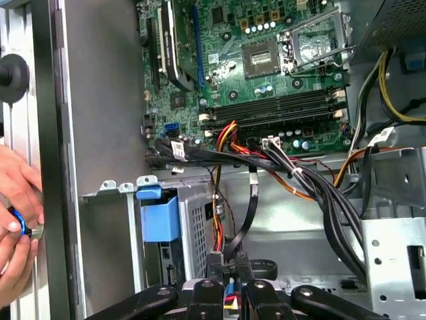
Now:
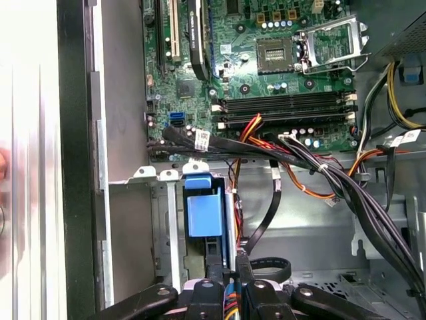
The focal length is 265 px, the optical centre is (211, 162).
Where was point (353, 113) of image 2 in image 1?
[341, 111]
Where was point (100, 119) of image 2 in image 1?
[69, 142]
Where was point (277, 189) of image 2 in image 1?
[253, 194]
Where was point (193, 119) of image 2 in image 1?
[186, 128]
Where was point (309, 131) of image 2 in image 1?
[297, 132]
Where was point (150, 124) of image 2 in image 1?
[148, 136]
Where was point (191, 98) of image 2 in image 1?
[184, 108]
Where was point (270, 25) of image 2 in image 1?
[253, 29]
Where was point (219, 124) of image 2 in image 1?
[206, 132]
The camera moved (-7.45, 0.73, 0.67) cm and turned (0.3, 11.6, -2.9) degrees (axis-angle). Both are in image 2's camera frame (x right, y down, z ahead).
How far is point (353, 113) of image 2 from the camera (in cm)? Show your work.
Same point in image 1: (341, 111)
Lens distortion: small
With the camera's turn undone = (341, 111) rotated by (-0.3, -11.6, 2.9) degrees = (282, 121)
Disparity in x = 282 − 353 = -71 px
Pixels from centre = 282 − 211 = 71 px
Depth = (focal length × move right − pixels from centre × move ahead) ÷ disparity = (265 × (-7.45) − 71 × 0.67) ÷ (-71) = (-1974.25 − 47.57) ÷ (-71) = -2021.82 ÷ (-71) = 28.5 cm
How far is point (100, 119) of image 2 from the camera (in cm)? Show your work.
Same point in image 1: (69, 142)
Lens distortion: small
With the camera's turn undone = (69, 142) rotated by (-0.3, -11.6, 2.9) degrees = (-8, 131)
Disparity in x = -8 − 100 = -108 px
Pixels from centre = -8 − 211 = -219 px
Depth = (focal length × move right − pixels from centre × move ahead) ÷ disparity = (265 × (-7.45) − (-219) × 0.67) ÷ (-108) = (-1974.25 − (-146.73)) ÷ (-108) = -1827.52 ÷ (-108) = 16.9 cm
